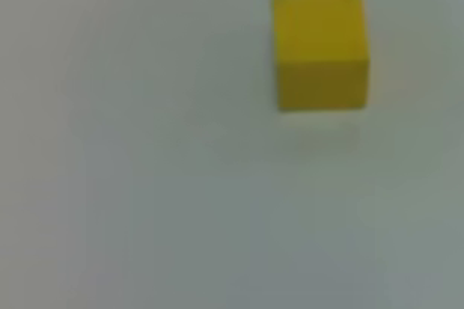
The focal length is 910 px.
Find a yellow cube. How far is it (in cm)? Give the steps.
Location: (318, 23)
Endpoints: (274, 50), (367, 48)
Size in pixels = sqrt((367 - 274)^2 + (50 - 48)^2) = 93 px
Physical size ≈ 3.8 cm
Distance from the camera = focal length * physical size / size in pixels = 910 * 3.8 / 93 = 37.2 cm
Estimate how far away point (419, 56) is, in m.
0.419
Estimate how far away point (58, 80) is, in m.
0.399
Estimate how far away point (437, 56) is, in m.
0.420
